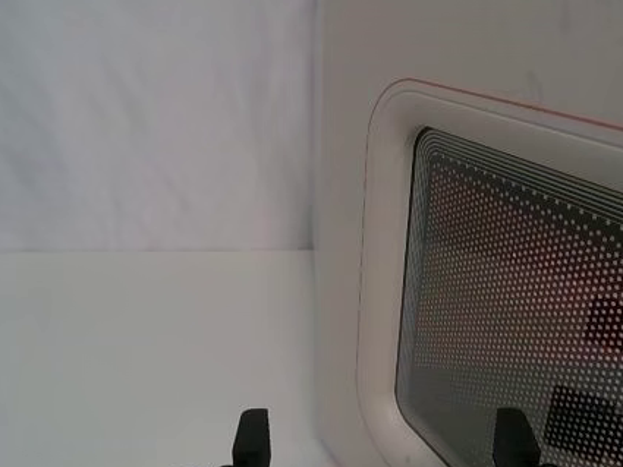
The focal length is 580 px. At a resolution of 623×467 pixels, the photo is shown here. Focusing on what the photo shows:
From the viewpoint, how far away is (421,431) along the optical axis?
23.7 centimetres

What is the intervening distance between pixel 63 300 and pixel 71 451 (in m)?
0.183

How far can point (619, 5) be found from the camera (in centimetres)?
11.8

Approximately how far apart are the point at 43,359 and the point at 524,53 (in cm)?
37.4

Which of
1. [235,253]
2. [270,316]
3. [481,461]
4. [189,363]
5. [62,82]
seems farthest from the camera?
[235,253]

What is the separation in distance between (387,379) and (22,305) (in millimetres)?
341

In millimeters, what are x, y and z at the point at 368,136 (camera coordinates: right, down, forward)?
(22, -36, 217)

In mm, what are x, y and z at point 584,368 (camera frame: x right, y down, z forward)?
(79, 39, 164)

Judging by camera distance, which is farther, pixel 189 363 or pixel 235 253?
pixel 235 253

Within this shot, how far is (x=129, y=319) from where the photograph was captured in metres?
0.454

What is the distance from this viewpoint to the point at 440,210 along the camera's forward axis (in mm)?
201

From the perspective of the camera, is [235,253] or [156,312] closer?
[156,312]

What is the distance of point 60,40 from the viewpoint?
1.613ft

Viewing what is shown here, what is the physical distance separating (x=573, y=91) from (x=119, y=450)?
0.973 feet

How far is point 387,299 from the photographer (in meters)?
0.239

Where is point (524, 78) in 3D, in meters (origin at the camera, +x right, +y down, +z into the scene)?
(0.055, -0.040, 0.146)

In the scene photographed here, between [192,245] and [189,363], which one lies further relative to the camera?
[192,245]

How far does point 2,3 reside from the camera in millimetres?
478

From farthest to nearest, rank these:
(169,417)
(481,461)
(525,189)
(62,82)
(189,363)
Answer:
(62,82) → (189,363) → (169,417) → (481,461) → (525,189)

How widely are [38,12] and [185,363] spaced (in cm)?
31.2

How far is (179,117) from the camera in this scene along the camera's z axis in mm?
522

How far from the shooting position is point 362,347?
253 mm
